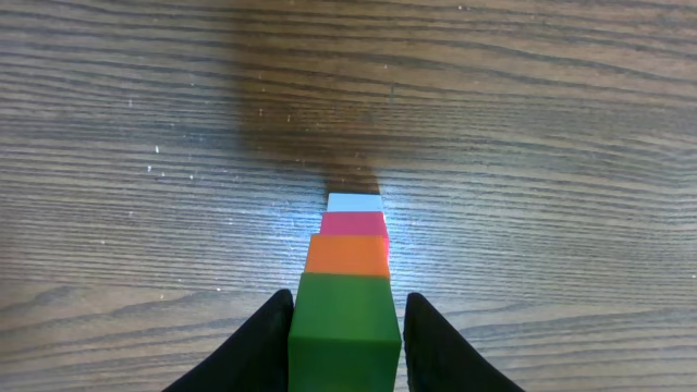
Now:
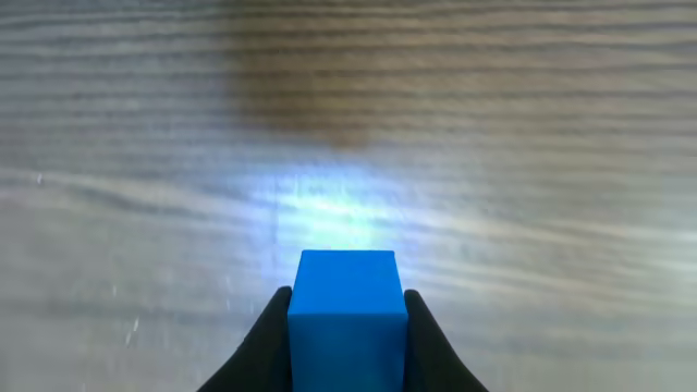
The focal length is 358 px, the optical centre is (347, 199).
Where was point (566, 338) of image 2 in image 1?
[669, 151]
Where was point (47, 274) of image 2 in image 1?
[55, 85]
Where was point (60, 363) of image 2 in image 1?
[76, 207]
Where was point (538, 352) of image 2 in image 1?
[633, 173]
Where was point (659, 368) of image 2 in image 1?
out of view
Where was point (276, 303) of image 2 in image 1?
on the gripper
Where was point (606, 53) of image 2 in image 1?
out of view
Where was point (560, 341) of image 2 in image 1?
[661, 156]
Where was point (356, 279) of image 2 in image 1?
moved
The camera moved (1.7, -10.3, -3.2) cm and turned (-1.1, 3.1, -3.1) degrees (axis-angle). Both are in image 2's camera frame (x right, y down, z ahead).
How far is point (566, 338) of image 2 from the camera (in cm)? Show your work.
Match in image 1: (669, 151)
Lens distortion: small
Without the rotation = (669, 151) rotated by (1.1, -3.1, 3.1) degrees = (638, 163)
Shift in y = 163 - 338 = -175 px
Pixels from centre = 163 - 199 = -36 px
Depth = (focal length × move down - pixels from centre × move ahead) / shift = (358 × (-10.3) - (-36) × (-3.2)) / (-175) = (-3687.4 - 115.2) / (-175) = -3802.6 / (-175) = 21.7 cm
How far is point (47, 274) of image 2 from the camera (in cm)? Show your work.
Match in image 1: (55, 85)
Lens distortion: small
Without the rotation = (55, 85) rotated by (1.1, -3.1, 3.1) degrees = (26, 55)
Shift in y = 55 - 274 = -219 px
Pixels from centre = 55 - 199 = -144 px
Depth = (focal length × move down - pixels from centre × move ahead) / shift = (358 × (-10.3) - (-144) × (-3.2)) / (-219) = (-3687.4 - 460.8) / (-219) = -4148.2 / (-219) = 18.9 cm
